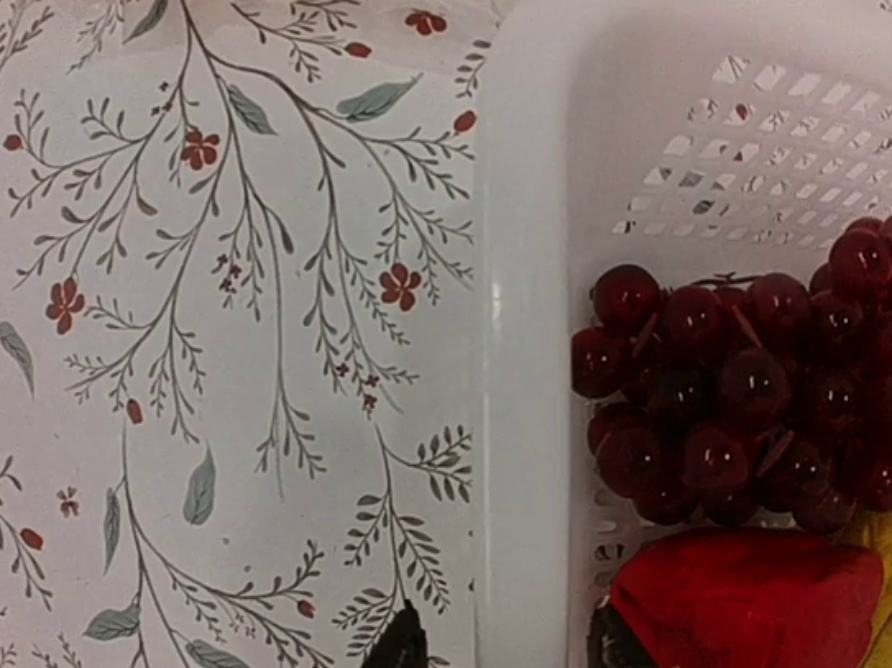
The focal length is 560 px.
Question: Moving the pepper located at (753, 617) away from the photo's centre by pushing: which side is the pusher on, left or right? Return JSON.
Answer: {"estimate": "left"}

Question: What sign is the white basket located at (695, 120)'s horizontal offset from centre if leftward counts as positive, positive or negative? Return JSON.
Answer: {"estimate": "negative"}

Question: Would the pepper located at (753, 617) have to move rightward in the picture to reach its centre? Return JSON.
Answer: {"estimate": "no"}

